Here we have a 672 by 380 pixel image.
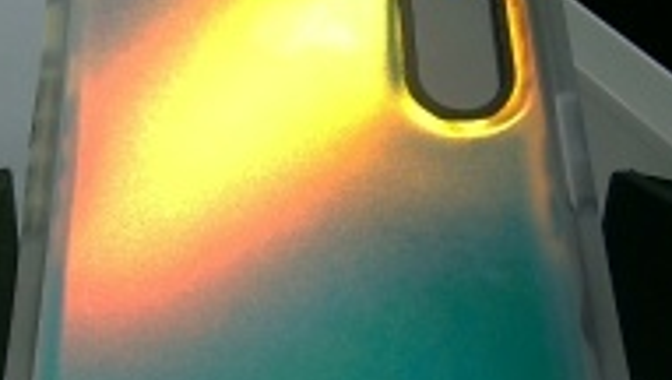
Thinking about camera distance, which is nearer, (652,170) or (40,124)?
(40,124)

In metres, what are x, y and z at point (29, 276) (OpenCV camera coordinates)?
(-0.035, 0.010, 0.084)

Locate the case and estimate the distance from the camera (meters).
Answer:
(290, 314), 0.084 meters

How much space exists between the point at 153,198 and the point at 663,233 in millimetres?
58

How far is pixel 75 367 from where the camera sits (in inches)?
3.11

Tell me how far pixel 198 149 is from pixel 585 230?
0.149 feet

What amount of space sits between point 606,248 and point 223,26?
0.055 meters

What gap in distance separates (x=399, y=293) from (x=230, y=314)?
0.062ft

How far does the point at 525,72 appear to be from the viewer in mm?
97

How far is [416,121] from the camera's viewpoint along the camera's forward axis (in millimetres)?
94

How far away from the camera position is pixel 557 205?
0.296 feet

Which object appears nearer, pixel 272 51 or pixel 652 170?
pixel 272 51

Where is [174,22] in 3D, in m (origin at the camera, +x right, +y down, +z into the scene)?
(-0.021, -0.021, 0.097)

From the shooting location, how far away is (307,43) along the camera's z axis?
3.83 inches

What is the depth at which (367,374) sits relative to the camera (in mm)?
82

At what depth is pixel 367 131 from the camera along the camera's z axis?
0.307 ft

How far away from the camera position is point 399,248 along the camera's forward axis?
8.8cm
